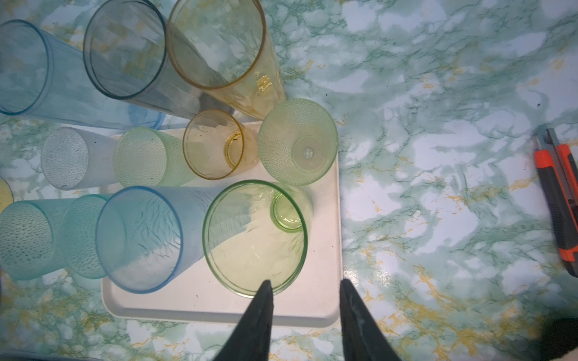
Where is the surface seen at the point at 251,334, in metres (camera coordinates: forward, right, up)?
(0.061, -0.016, -0.045)

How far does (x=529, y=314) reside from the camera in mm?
250

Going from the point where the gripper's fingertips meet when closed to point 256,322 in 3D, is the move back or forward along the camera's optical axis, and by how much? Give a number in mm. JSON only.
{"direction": "back", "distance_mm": 29}

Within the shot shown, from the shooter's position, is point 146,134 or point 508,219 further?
point 508,219

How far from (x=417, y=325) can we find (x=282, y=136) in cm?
28.8

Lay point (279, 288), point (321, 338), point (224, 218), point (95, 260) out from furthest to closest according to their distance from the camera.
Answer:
point (321, 338) > point (95, 260) > point (224, 218) > point (279, 288)

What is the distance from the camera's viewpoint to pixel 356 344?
6.5 cm

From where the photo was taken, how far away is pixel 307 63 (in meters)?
0.290

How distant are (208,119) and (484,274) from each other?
38.5 cm

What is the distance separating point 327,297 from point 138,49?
0.350m

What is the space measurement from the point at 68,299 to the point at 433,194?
60.1 centimetres

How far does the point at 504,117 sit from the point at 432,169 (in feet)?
0.344

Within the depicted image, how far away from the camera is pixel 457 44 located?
10.36 inches

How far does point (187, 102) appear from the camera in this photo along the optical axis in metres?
0.213

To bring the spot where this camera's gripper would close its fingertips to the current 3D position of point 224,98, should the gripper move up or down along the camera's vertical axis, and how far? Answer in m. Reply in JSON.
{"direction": "up", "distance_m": 0.113}

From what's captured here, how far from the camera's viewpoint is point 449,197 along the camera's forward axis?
264mm

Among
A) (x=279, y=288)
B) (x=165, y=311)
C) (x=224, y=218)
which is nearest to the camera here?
(x=279, y=288)

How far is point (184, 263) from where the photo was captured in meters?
0.167

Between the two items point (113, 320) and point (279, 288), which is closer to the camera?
point (279, 288)

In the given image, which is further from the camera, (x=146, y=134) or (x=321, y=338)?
(x=321, y=338)

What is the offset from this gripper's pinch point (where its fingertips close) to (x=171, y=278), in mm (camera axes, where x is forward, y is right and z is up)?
(68, -107, -28)

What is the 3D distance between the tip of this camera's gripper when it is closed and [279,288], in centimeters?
6.2

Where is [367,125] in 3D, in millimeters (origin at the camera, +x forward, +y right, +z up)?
(278, 85, 64)

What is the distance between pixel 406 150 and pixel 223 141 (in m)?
0.253

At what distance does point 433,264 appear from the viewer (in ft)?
0.872

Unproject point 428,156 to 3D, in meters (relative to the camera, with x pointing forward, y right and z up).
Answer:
(0.267, 0.161, 0.023)

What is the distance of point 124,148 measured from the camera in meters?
0.237
